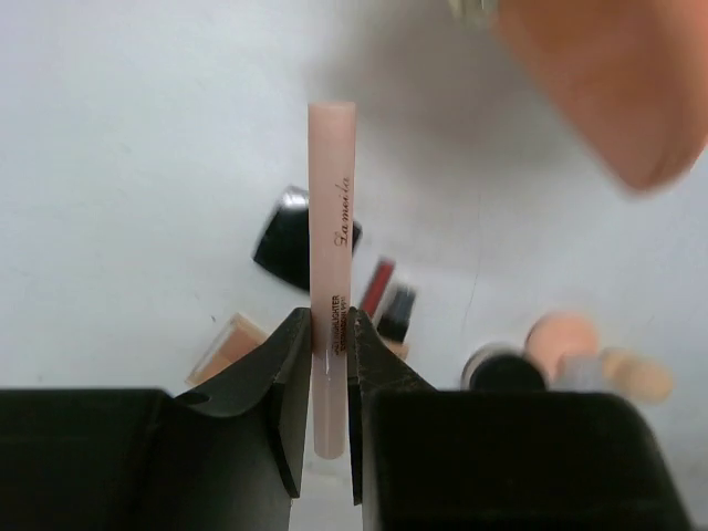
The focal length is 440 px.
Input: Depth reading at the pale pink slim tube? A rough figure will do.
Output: 11 centimetres
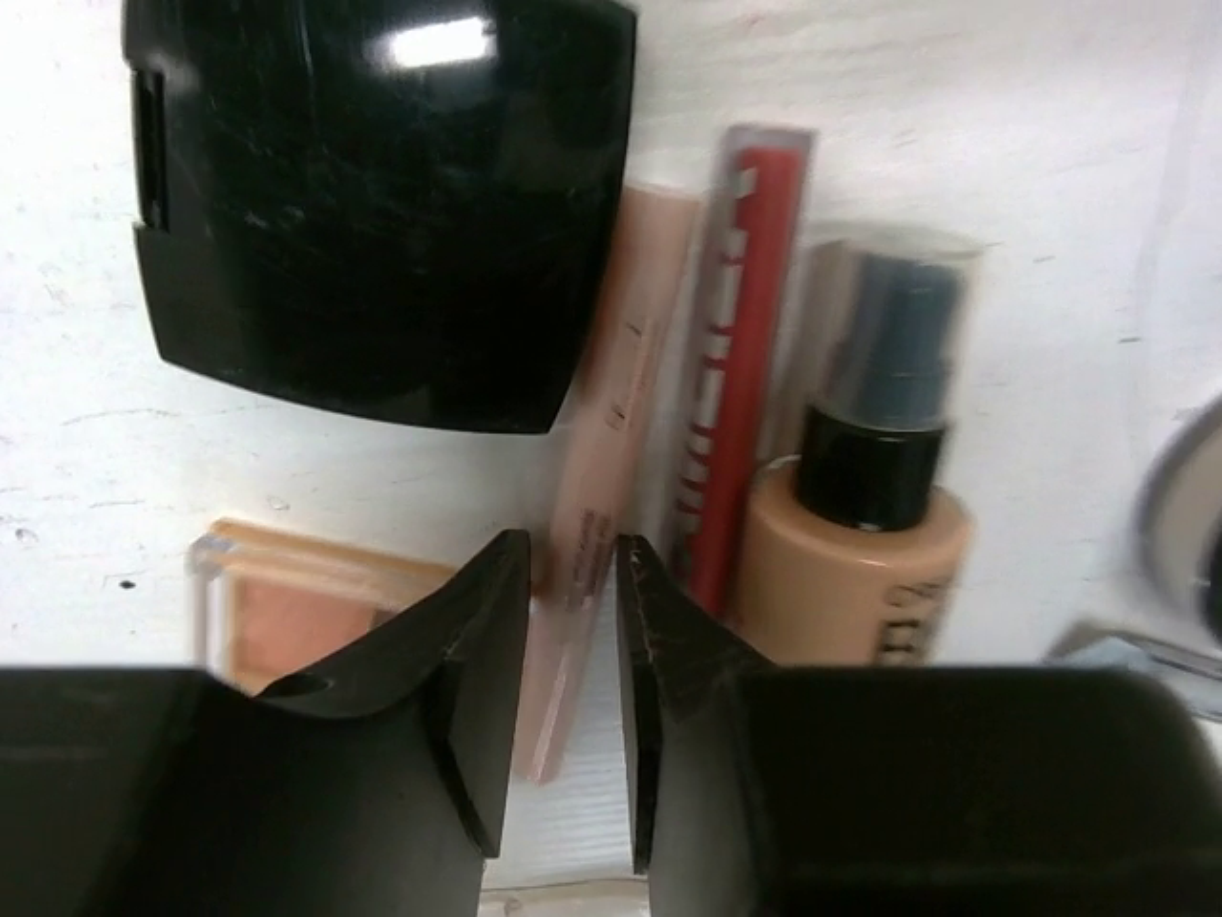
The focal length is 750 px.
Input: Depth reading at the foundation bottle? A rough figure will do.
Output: 11 centimetres
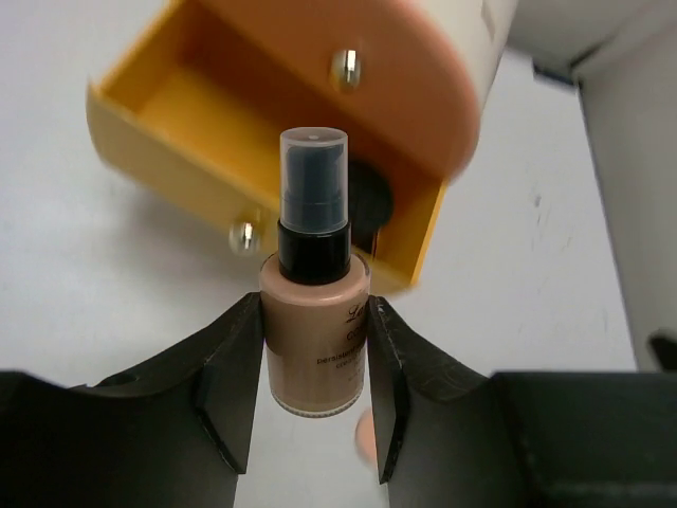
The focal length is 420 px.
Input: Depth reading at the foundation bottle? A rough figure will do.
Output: 13 centimetres
